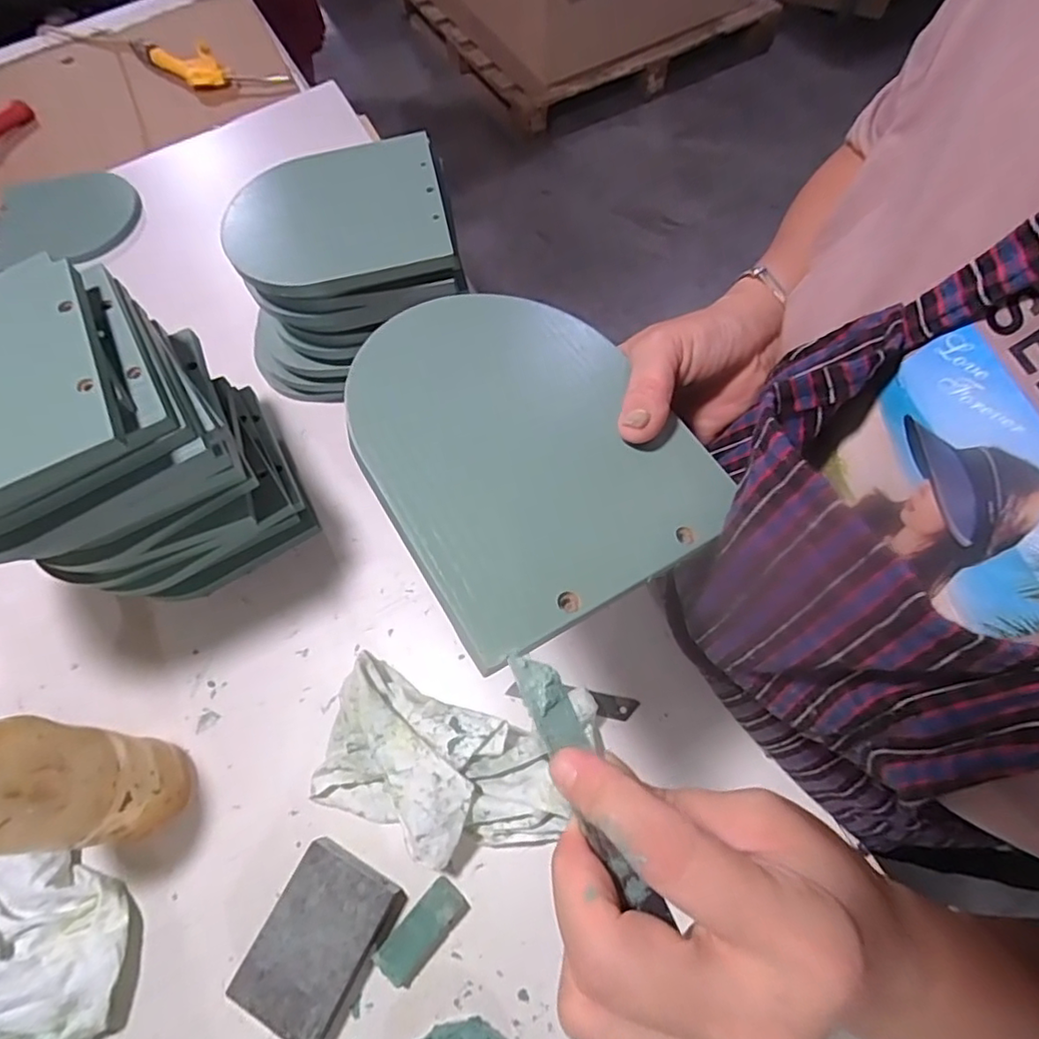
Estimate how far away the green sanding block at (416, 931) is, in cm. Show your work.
Opposite edges: (456, 886), (385, 976)
Actual size ≈ 7.7 cm
Size in pixels = √((456 - 385)² + (976 - 886)²) = 115 px
Focal length ≈ 580 px
Distance from the camera = focal length × actual size / size in pixels = 580 × 7.7 / 115 = 38.8 cm
